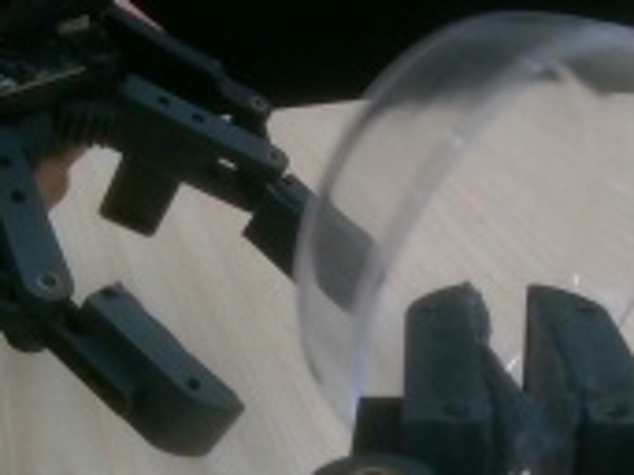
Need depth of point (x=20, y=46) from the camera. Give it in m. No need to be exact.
approx. 0.21 meters
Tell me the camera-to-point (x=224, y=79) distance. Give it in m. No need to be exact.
approx. 0.24 meters
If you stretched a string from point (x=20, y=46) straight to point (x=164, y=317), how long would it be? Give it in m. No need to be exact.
approx. 0.15 meters
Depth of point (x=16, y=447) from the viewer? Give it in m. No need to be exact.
approx. 0.28 meters
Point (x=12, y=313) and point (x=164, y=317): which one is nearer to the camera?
point (x=12, y=313)
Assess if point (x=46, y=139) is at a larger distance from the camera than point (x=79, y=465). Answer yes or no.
no
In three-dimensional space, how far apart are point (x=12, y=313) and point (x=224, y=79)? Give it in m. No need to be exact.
approx. 0.10 meters
